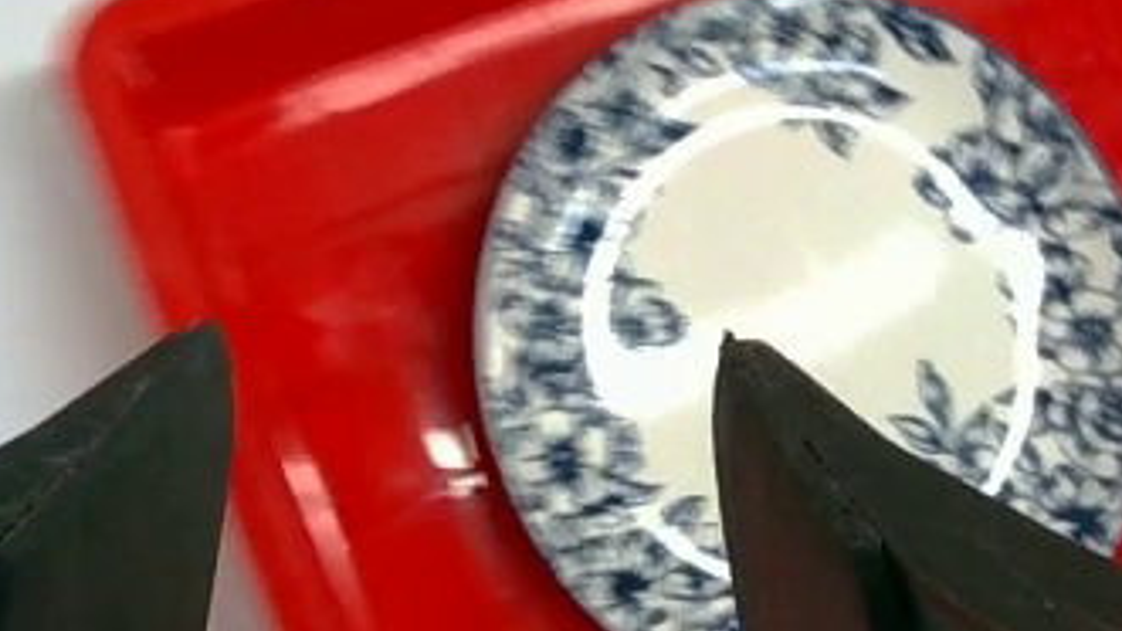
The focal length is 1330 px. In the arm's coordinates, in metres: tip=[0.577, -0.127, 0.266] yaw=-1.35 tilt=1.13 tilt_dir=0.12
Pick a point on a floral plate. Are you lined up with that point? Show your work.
Floral plate: pixel (805, 164)
Going straight down, the gripper lands at: (353, 466)
Offset right in the image ≈ 0.135 m
Offset up in the image ≈ 0.090 m
Image right, in the arm's axes = (cos(yaw), sin(yaw)) = (cos(-1.35), sin(-1.35)) = (0.219, -0.976)
Image up, in the arm's axes = (-sin(yaw), cos(yaw)) = (0.976, 0.219)
Move = offset right × image right + offset up × image up = 0.135 × (0.219, -0.976) + 0.090 × (0.976, 0.219) = (0.117, -0.112) m
Target = tip + move = (0.577, -0.127) + (0.117, -0.112) = (0.694, -0.239) m
Distance to move = √(0.117² + (-0.112)²) = 0.162 m
Lined up (within 0.02 m)? 0.162 ≥ 0.02, so no
